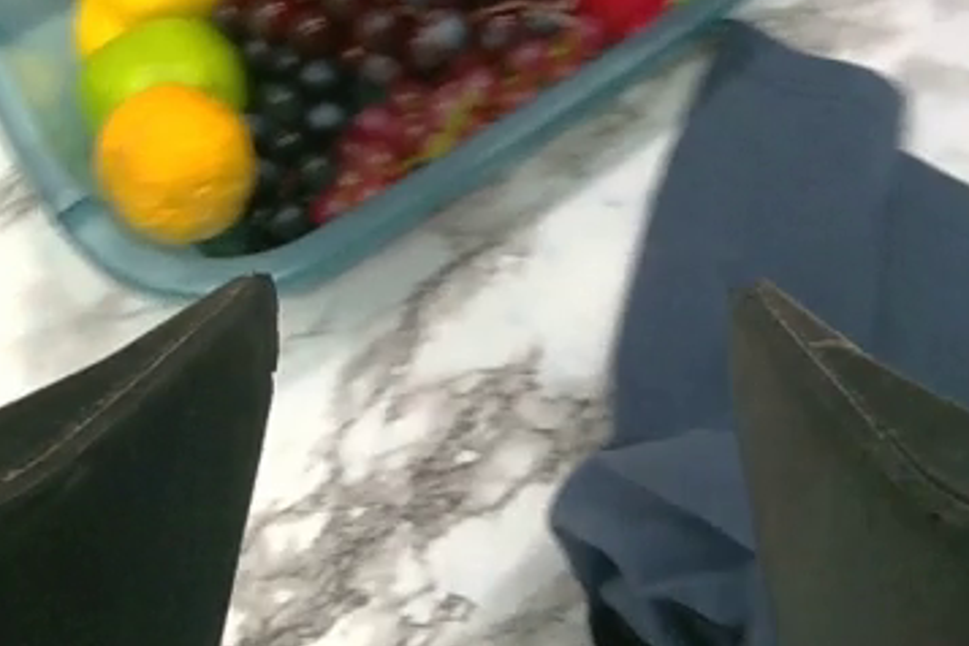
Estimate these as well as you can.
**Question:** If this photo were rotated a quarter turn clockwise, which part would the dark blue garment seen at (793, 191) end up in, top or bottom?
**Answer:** bottom

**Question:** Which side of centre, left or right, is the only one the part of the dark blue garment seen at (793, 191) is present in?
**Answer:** right

